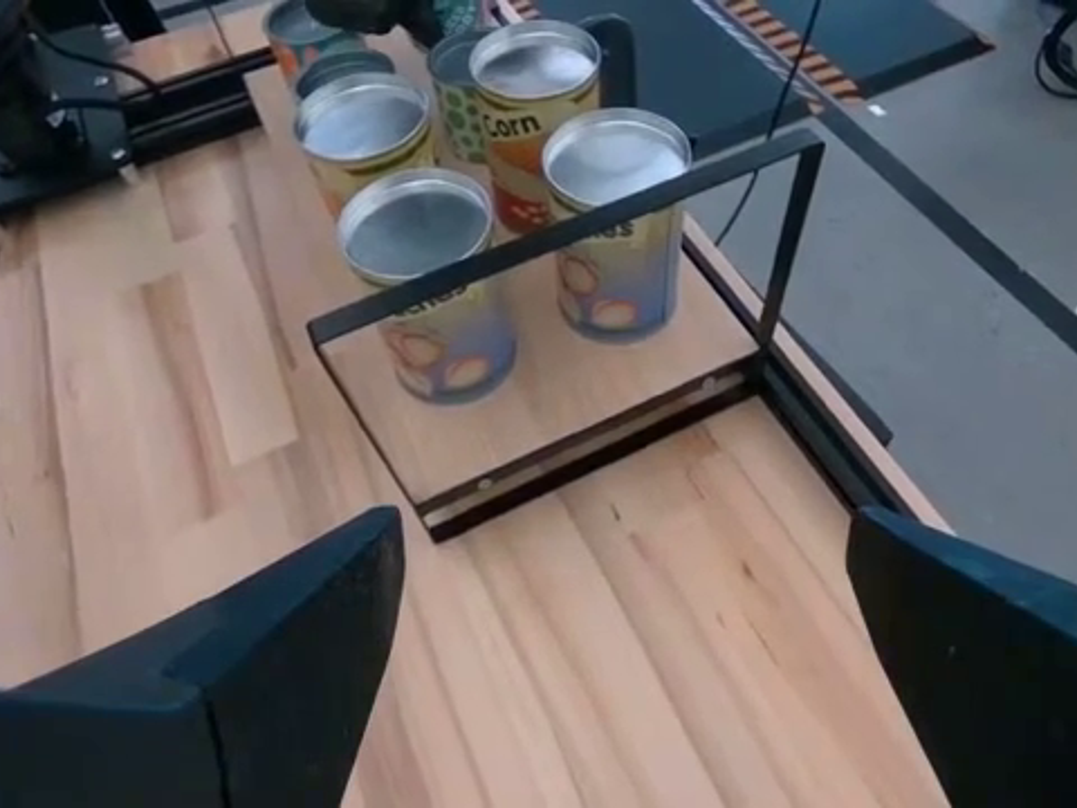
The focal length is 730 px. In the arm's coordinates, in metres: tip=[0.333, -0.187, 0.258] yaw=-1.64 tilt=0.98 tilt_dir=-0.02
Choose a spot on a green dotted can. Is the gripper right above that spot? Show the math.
Green dotted can: at (452, 75)
Spot straight below the gripper: (628, 794)
Gap right in the picture ≈ -0.083 m
Gap up in the picture ≈ 0.336 m
Picture right, in the arm's axes = (cos(yaw), sin(yaw)) = (cos(-1.64), sin(-1.64)) = (-0.069, -0.998)
Picture up, in the arm's axes = (-sin(yaw), cos(yaw)) = (0.998, -0.069)
Move = gap right × picture right + gap up × picture up = -0.083 × (-0.069, -0.998) + 0.336 × (0.998, -0.069) = (0.341, 0.060) m
Target = tip + move = (0.333, -0.187) + (0.341, 0.060) = (0.674, -0.127) m
Distance to move = √(0.341² + 0.060²) = 0.346 m
Lined up (within 0.02 m)? 0.346 ≥ 0.02, so no
